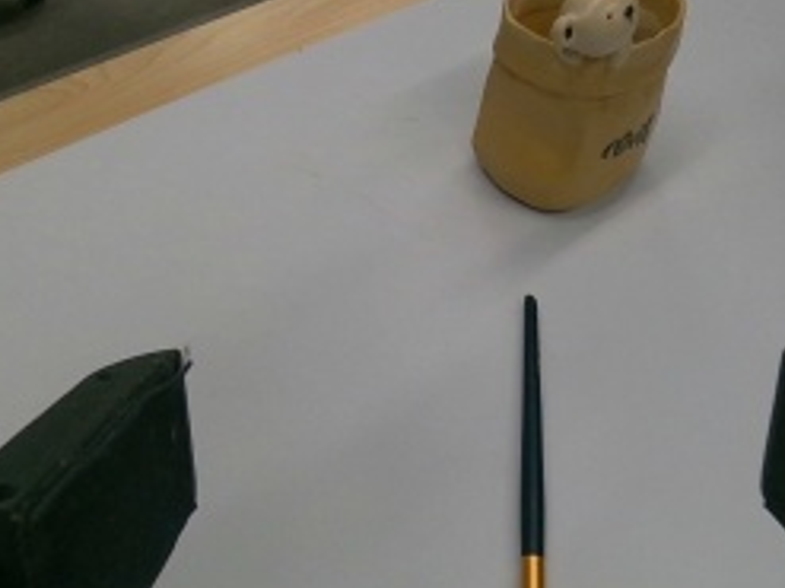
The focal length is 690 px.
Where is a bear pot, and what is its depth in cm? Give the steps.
Location: (583, 93)
Edge pixels: (491, 63), (657, 105)
Apparent span = sqrt((657 - 491)^2 + (105 - 63)^2) = 171 px
Physical span: about 7.2 cm
Distance from the camera = focal length * physical span / apparent span = 690 * 7.2 / 171 = 29.1 cm
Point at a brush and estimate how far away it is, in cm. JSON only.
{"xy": [529, 487], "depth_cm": 23.5}
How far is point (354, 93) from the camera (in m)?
0.373
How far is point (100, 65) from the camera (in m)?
0.427
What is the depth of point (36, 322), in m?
0.285
